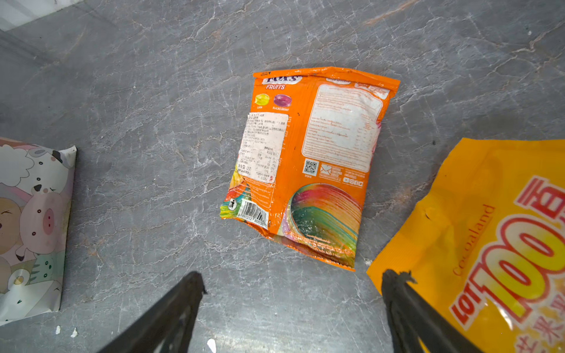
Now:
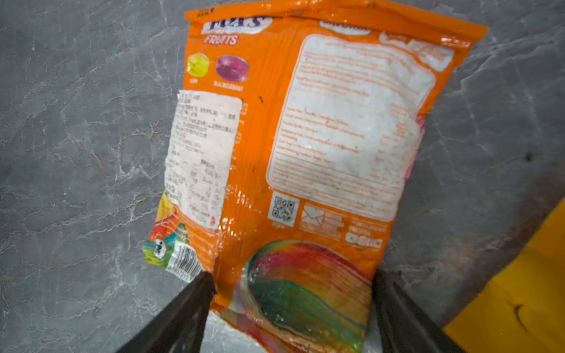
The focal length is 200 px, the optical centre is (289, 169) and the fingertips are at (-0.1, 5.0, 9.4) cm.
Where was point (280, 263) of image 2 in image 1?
[309, 196]
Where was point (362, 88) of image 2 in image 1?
[347, 107]
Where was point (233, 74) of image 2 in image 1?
[283, 103]
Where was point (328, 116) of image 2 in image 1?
[331, 120]
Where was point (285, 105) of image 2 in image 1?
[310, 116]
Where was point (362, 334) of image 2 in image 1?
[355, 238]
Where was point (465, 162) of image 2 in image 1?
[404, 147]
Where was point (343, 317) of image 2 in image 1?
[345, 225]
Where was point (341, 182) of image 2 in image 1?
[339, 151]
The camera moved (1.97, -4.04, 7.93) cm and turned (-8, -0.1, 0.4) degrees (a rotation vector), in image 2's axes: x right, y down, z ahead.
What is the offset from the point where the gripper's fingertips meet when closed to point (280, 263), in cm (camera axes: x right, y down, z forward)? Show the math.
Match in image 1: (309, 196)
Lens distortion: small
Corrected for the turn = (309, 196) rotated by (8, 0.1, -0.4) degrees = (309, 168)
Disparity in y = 168 - 263 = -95 px
Pixels from centre = 168 - 169 = -1 px
Depth = (focal length * move down - pixels from centre * move ahead) / disparity = (200 * (-4.04) - (-1) * 7.93) / (-95) = (-808 - (-7.93)) / (-95) = -800.07 / (-95) = 8.4 cm
Right of the camera ≈ -0.4 cm
Down from the camera ≈ 3.7 cm
Offset = (right, down, depth) - fingertips = (-0.4, 3.7, 8.4) - (-0.1, 5.0, 9.4) = (-0.3, -1.3, -1.0) cm
Between the fingers? maybe
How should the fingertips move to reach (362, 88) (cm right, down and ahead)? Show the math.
Match in image 1: (347, 107)
Lens distortion: small, but non-square pixels can throw off triangulation
Depth ≈ 7.4 cm
Right of the camera ≈ 2.7 cm
Down from the camera ≈ -2.8 cm
Offset = (right, down, depth) - fingertips = (2.7, -2.8, 7.4) - (-0.1, 5.0, 9.4) = (2.8, -7.8, -2.0) cm
Between the fingers? no
